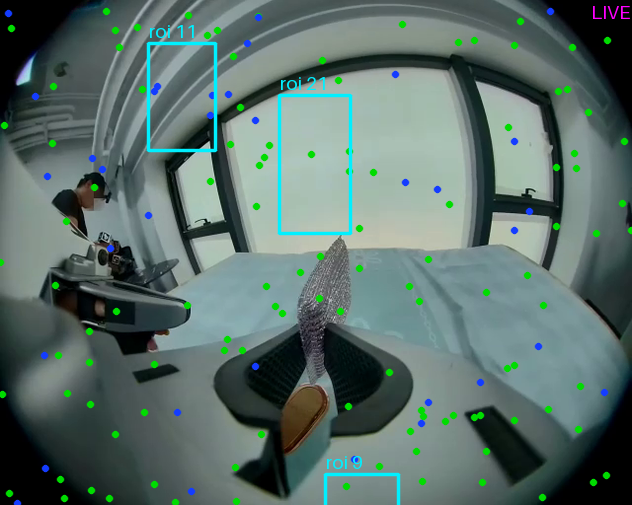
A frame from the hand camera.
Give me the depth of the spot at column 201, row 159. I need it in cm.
102.4 centimetres
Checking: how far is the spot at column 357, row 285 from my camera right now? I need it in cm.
37.0 centimetres
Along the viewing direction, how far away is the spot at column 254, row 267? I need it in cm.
58.7 centimetres
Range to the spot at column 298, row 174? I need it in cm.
88.3 centimetres
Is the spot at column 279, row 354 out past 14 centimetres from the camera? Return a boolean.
False
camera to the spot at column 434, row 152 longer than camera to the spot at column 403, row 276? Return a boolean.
True
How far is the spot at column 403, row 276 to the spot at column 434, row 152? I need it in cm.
77.8 centimetres
